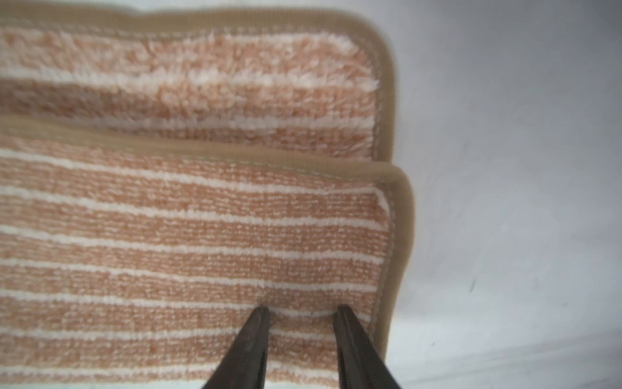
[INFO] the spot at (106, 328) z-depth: 10 cm
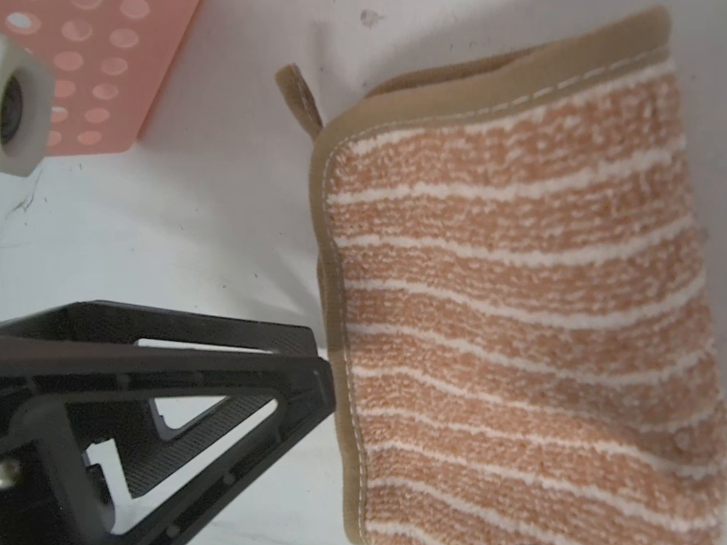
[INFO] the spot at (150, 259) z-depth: 31 cm
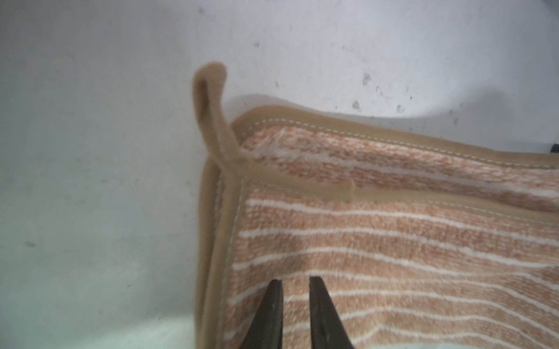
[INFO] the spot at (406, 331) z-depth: 13 cm
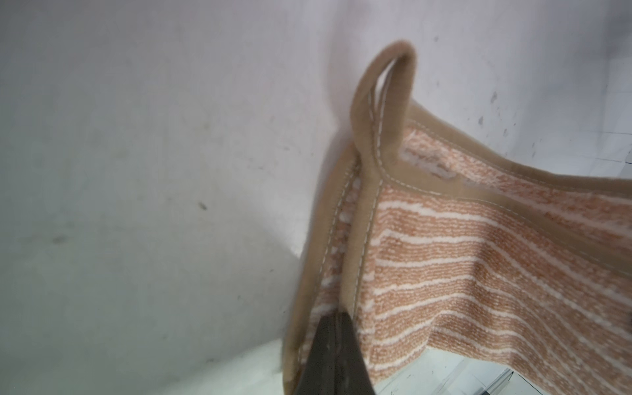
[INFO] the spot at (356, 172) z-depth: 8 cm
